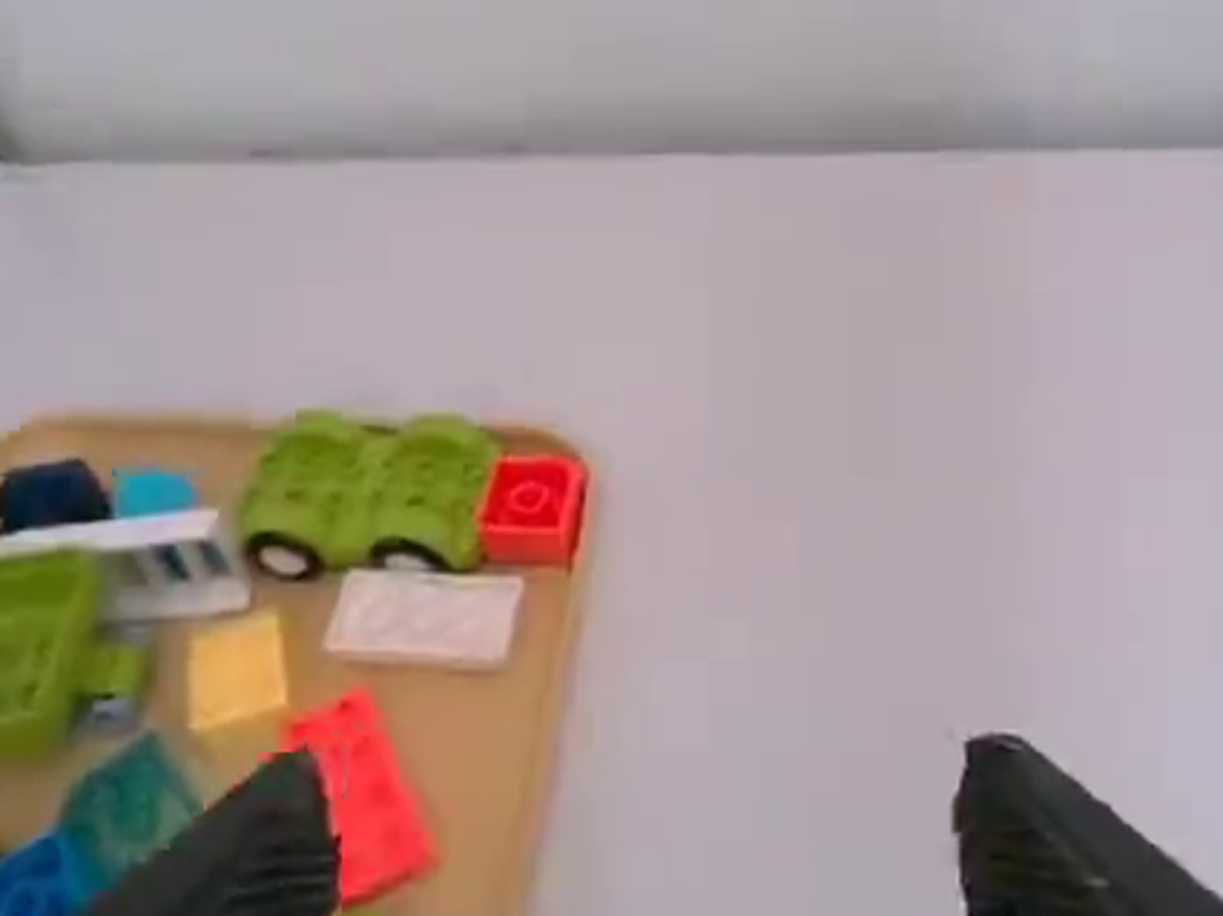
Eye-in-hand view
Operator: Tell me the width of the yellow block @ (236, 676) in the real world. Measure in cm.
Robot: Around 3.3 cm
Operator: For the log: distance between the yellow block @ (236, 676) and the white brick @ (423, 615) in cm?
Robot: Around 6.4 cm
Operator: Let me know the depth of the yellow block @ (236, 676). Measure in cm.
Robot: Around 37.3 cm
